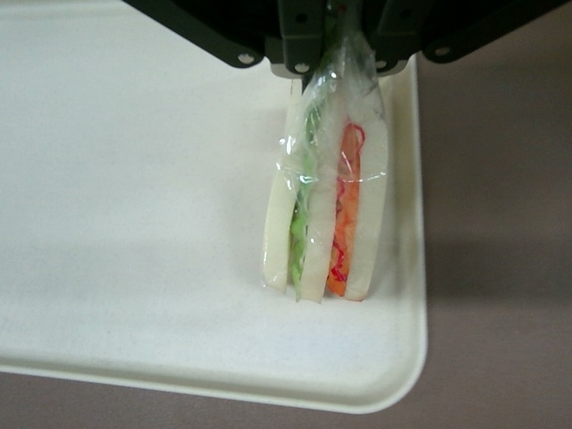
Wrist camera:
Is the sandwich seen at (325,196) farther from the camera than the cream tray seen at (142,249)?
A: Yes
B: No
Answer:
B: No
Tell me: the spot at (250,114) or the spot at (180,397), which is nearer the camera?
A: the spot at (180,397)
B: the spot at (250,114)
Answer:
A: the spot at (180,397)
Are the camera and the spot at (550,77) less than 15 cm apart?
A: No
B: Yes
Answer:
A: No
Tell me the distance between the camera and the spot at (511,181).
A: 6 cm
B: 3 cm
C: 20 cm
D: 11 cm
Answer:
C: 20 cm
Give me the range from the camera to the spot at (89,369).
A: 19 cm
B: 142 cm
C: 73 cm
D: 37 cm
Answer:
A: 19 cm
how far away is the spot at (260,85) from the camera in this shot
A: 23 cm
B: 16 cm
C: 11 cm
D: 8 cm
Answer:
A: 23 cm
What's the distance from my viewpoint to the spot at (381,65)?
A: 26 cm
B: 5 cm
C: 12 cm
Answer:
C: 12 cm
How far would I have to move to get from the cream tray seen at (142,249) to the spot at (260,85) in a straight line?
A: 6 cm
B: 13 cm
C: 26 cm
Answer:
B: 13 cm
